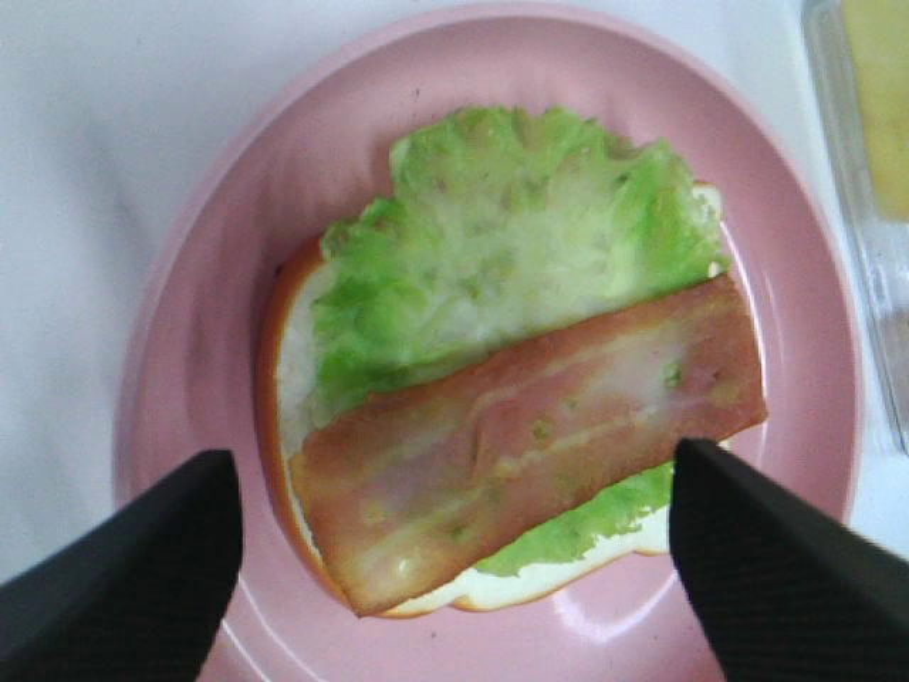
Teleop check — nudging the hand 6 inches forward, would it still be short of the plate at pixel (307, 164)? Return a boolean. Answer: false
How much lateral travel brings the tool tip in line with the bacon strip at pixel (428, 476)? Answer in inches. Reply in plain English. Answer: 0.2 inches left to line up with the bacon strip at pixel (428, 476).
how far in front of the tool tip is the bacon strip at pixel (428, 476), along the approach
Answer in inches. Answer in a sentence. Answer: It's 1.3 inches.
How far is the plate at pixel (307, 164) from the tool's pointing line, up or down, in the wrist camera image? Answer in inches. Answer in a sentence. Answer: Moving 1.8 inches up aligns it.
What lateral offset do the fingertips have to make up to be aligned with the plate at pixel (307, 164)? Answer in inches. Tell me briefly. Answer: 1.3 inches left, more or less.
